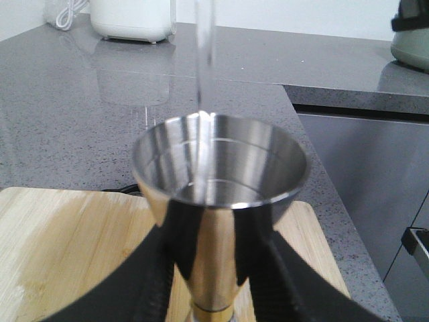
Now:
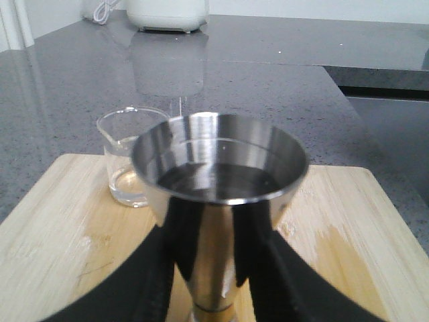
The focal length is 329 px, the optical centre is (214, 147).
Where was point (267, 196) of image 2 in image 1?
moved
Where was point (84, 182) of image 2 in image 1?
[24, 222]
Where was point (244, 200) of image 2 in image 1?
moved
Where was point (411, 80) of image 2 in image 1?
[364, 101]
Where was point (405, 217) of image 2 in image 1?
[339, 251]
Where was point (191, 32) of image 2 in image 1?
[157, 43]
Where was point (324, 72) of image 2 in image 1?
[282, 92]
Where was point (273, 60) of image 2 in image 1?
[235, 77]
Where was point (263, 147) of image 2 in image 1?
moved
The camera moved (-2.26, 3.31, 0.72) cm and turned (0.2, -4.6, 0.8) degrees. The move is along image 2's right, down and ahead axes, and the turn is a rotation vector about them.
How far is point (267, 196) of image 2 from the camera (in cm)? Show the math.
In image 1: it moved, so can't triangulate
Estimated depth ~ 7.2 cm
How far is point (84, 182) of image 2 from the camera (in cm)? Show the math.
In image 1: (24, 222)
Lens distortion: small
Corrected for the turn = (24, 222) rotated by (-0.2, 4.6, -0.8) degrees = (59, 222)
Shift in y = 222 - 182 = 40 px
Pixels from centre = 222 - 147 = 75 px
Depth = (focal length * move down - pixels from centre * move ahead) / shift = (329 * 3.31 - 75 * 0.72) / 40 = (1088.99 - 54) / 40 = 1034.99 / 40 = 25.9 cm
